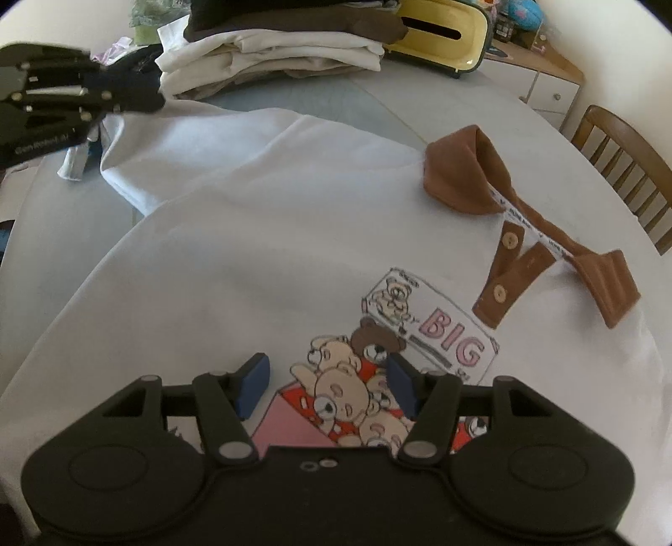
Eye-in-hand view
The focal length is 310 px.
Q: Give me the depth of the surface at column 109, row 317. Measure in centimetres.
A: The camera is 16.1 centimetres from the surface at column 109, row 317.
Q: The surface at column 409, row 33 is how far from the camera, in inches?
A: The camera is 14.7 inches from the surface at column 409, row 33.
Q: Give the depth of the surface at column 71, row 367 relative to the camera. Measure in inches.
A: It's 5.6 inches away.
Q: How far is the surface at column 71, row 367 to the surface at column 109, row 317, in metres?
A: It's about 0.042 metres.
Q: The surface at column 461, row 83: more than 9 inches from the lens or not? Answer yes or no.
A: Yes.
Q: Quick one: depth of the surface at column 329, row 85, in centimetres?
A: That's 35.4 centimetres.
